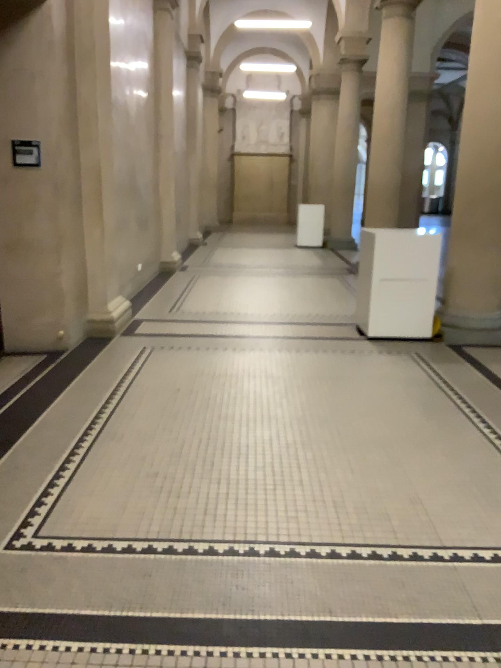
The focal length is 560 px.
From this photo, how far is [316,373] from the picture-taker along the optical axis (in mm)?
4289

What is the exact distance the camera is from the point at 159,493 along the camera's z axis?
8.48ft

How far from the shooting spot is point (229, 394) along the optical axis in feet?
12.5

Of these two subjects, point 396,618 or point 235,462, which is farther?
point 235,462

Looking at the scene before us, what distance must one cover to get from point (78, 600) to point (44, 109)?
12.2ft

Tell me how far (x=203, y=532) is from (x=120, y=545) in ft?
1.09

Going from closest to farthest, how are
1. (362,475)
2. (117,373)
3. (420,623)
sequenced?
(420,623) < (362,475) < (117,373)

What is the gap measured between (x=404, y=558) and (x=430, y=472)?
2.46ft

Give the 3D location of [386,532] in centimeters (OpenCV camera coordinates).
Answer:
(56, 83, 232)

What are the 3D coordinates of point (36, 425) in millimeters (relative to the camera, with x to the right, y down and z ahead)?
(-1260, 547, 3301)

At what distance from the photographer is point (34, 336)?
4.73 m

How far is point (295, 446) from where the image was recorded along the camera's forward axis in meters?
3.09

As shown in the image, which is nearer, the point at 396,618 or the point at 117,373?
the point at 396,618

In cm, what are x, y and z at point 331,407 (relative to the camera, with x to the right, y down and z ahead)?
(52, 49, 364)

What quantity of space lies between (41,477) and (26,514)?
305 millimetres

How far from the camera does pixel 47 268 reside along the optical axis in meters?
4.62

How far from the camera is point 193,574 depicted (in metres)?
2.06

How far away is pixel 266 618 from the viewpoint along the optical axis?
6.08ft

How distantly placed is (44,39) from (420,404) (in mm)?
3813

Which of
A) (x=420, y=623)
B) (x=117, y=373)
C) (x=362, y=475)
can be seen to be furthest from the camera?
(x=117, y=373)

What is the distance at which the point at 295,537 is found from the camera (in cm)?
228

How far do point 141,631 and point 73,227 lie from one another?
11.8 feet

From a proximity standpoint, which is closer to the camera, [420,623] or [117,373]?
[420,623]
